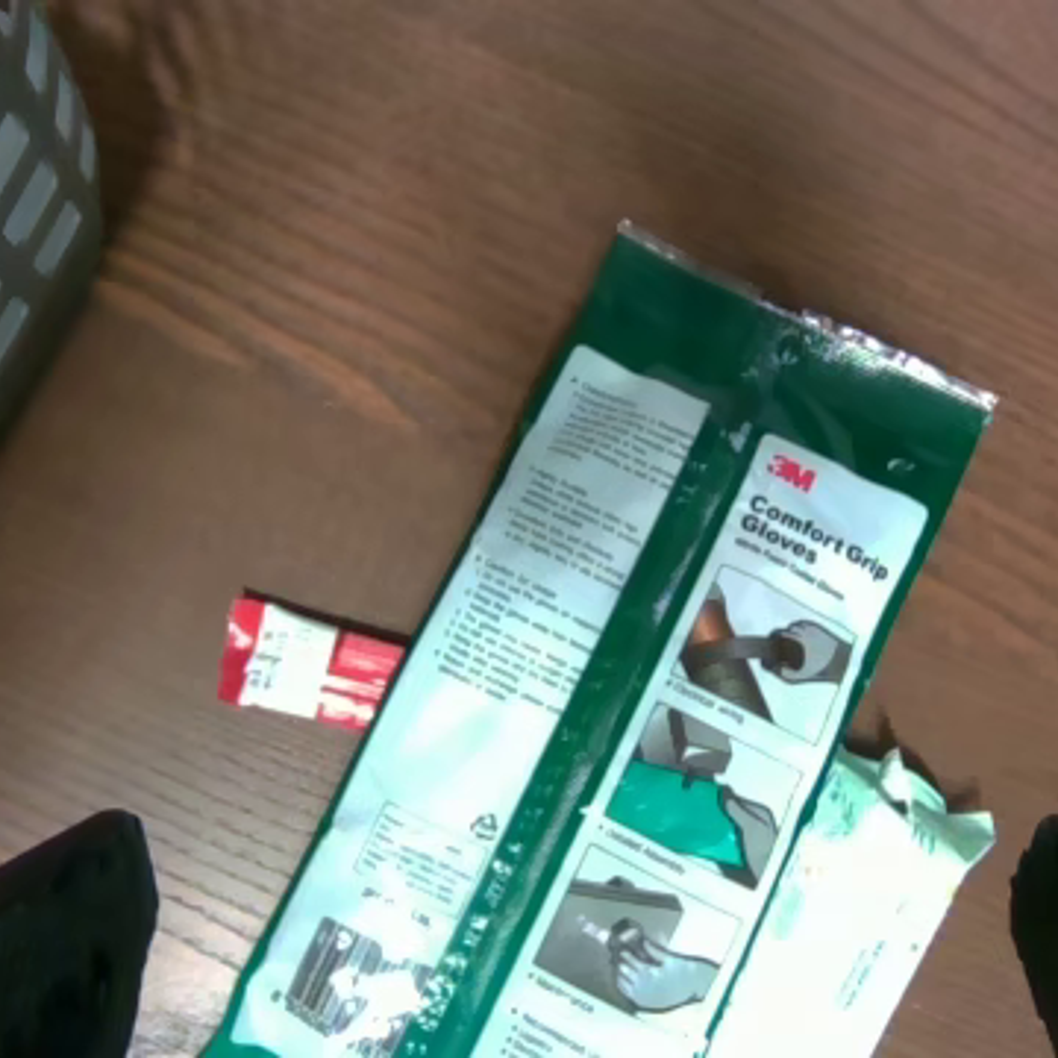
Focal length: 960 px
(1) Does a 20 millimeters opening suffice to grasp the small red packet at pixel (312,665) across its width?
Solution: No
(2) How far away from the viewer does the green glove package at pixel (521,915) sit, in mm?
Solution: Depth: 283 millimeters.
